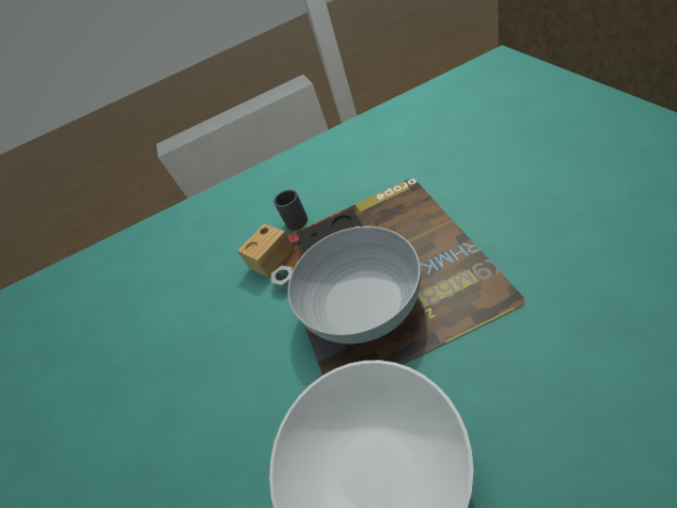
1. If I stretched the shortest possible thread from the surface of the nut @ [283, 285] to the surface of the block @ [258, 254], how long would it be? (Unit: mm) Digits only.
14
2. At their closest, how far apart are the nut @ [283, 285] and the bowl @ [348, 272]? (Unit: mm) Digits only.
34
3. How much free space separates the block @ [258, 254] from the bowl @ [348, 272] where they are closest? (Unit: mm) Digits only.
76
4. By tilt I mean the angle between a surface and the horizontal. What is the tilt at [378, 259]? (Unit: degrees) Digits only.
44
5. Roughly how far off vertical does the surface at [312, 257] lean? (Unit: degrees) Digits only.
8
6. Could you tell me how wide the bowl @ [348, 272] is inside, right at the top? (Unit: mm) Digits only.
162
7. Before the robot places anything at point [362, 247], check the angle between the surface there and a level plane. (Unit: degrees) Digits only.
60
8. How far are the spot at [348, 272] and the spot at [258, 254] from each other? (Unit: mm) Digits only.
135
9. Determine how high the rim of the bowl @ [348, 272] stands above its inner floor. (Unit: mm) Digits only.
55
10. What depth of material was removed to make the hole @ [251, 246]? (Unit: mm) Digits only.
4
